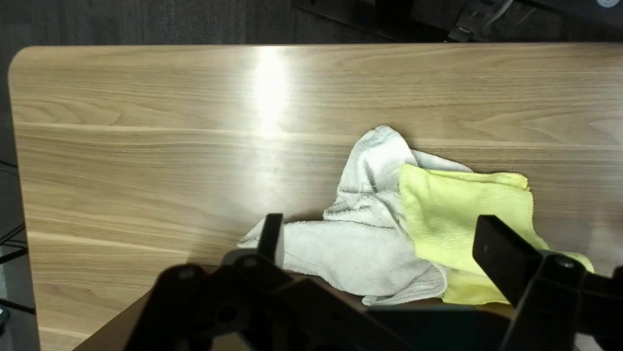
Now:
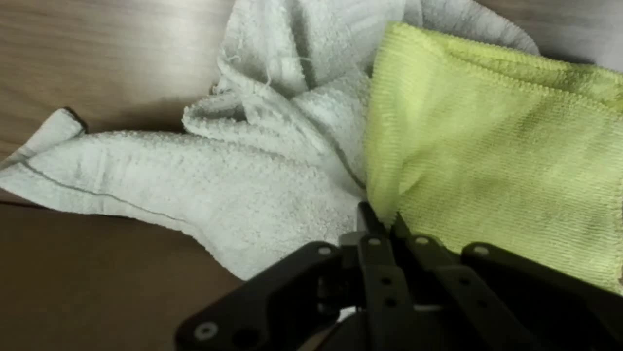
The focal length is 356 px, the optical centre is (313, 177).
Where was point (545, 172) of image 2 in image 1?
hidden
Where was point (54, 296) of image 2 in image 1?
hidden
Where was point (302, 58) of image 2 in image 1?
[372, 186]
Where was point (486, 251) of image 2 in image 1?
on the gripper
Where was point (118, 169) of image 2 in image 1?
[293, 239]
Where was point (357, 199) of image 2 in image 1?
[405, 241]
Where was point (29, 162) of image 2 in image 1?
[256, 238]
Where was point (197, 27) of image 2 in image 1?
[327, 177]
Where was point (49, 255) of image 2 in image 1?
hidden
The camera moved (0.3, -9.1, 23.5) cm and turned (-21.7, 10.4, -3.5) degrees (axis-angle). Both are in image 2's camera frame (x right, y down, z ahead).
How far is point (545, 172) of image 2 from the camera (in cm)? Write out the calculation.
In image 1: hidden, so can't triangulate
Estimated depth ≈ 17.4 cm
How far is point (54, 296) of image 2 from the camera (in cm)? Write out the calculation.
In image 1: hidden, so can't triangulate
Estimated depth ≈ 19.6 cm
